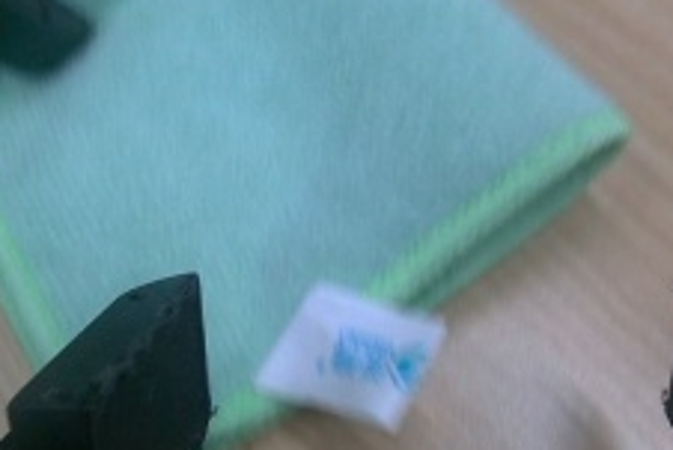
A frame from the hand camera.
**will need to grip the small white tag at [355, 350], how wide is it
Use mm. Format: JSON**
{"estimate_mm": 28}

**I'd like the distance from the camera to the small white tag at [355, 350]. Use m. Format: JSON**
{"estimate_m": 0.127}

